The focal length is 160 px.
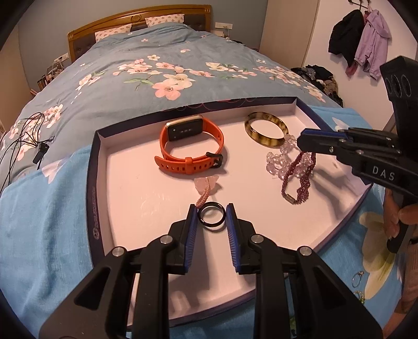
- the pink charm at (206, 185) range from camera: 14 cm
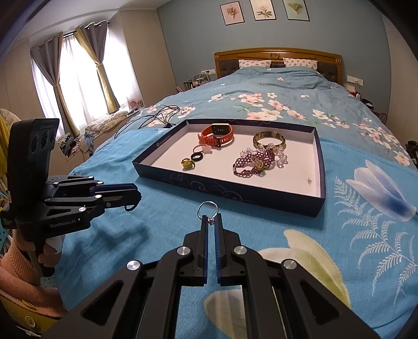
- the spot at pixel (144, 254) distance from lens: 16 cm
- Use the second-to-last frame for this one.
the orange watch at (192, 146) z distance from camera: 17 cm
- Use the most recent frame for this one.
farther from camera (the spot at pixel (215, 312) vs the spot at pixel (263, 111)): The spot at pixel (263, 111)
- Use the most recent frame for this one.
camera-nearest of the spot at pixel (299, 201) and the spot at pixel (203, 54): The spot at pixel (299, 201)
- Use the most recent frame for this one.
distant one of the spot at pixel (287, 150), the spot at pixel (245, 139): The spot at pixel (245, 139)
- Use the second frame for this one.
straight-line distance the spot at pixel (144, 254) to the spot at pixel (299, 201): 18 cm
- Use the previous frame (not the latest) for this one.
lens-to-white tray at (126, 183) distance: 14 cm
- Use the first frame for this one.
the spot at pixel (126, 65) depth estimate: 44 cm
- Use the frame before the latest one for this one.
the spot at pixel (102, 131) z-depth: 14 cm
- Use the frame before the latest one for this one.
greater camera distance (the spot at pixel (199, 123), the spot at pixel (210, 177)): The spot at pixel (199, 123)
